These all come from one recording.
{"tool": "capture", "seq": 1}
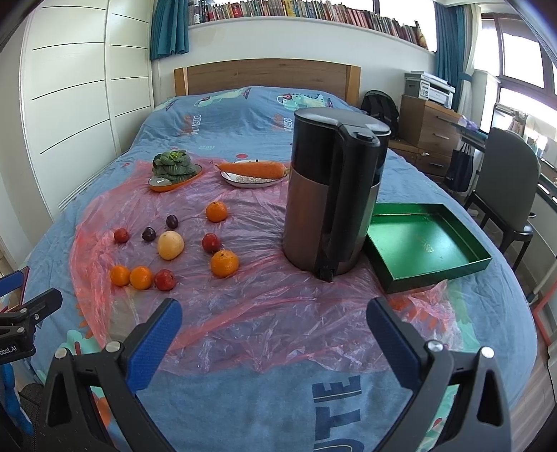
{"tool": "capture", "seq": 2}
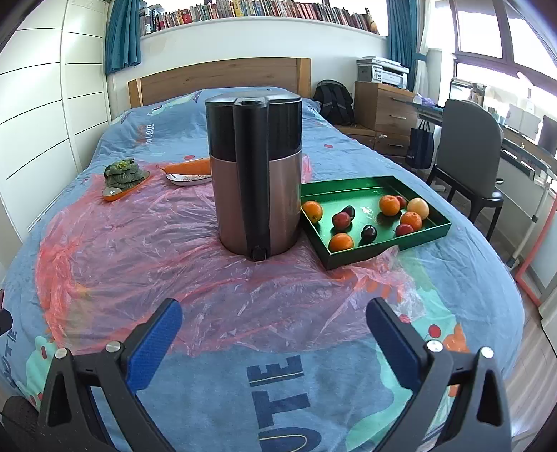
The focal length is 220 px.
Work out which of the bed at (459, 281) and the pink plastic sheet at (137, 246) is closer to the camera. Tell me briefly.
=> Should be the bed.
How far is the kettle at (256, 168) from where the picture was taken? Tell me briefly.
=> Roughly 7.8 in from the viewpoint.
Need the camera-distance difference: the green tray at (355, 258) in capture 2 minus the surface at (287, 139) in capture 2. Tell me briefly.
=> 2.0 in more distance.
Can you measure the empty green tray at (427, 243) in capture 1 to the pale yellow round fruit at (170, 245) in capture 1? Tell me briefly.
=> Around 20.1 in, point to point.
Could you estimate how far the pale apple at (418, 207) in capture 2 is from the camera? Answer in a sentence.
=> The pale apple at (418, 207) in capture 2 sits about 15.3 in away.
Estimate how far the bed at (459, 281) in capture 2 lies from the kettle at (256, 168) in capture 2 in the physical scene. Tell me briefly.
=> Approximately 13.8 in.
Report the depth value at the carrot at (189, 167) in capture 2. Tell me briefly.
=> Around 21.8 in.
